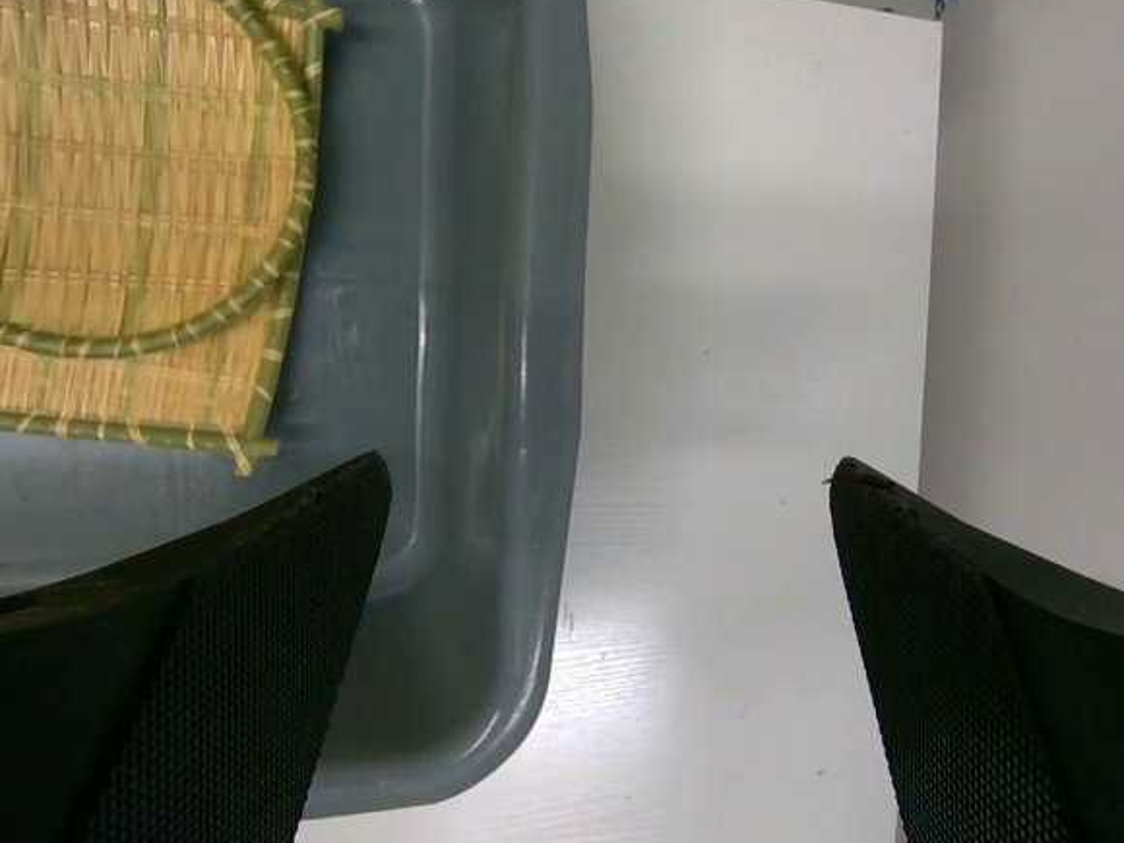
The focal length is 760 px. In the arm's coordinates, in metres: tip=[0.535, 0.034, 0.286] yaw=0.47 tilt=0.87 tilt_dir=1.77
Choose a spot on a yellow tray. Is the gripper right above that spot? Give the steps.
Yellow tray: at (117, 148)
Where the gripper would land: (515, 410)
Offset right in the image ~ -0.154 m
Offset up in the image ~ 0.105 m
Image right, in the arm's axes = (cos(yaw), sin(yaw)) = (cos(0.47), sin(0.47)) = (0.892, 0.453)
Image up, in the arm's axes = (-sin(yaw), cos(yaw)) = (-0.453, 0.892)
Move = offset right * image right + offset up * image up = -0.154 * (0.892, 0.453) + 0.105 * (-0.453, 0.892) = (-0.185, 0.024) m
Target = tip + move = (0.535, 0.034) + (-0.185, 0.024) = (0.350, 0.058) m
Distance to move = sqrt((-0.185)**2 + 0.024**2) = 0.187 m
Lined up (within 0.02 m)? 0.187 >= 0.02, so no
